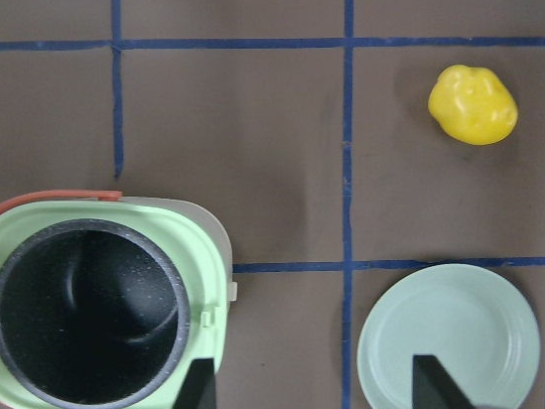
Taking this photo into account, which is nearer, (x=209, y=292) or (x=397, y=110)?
(x=209, y=292)

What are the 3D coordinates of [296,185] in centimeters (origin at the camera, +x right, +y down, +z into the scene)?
(2.6, -2.1, 49.9)

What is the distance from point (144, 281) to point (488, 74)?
0.395 m

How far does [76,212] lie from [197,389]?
0.231 metres

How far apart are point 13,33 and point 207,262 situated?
13.72 inches

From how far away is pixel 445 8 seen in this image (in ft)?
1.594

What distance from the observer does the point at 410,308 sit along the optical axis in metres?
0.502

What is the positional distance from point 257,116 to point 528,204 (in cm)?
31.6

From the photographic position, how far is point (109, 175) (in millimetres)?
495

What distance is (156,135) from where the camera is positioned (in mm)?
492

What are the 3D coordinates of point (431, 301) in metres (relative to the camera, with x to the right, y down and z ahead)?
(0.176, 0.107, 0.503)

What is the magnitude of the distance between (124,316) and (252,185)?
7.28 inches

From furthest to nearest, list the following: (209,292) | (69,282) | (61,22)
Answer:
(61,22) > (69,282) > (209,292)

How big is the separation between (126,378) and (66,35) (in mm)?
352

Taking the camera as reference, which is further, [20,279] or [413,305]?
[413,305]

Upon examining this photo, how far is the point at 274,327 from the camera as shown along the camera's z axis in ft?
1.675

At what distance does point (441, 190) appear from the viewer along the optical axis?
50.2 cm

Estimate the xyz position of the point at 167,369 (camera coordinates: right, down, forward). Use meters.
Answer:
(-0.075, 0.118, 0.328)

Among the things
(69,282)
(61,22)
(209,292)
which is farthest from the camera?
(61,22)

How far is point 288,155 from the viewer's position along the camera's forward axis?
19.54 inches

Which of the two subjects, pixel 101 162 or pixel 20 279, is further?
pixel 101 162

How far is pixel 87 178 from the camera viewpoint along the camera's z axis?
0.495 m

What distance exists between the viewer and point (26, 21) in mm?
481
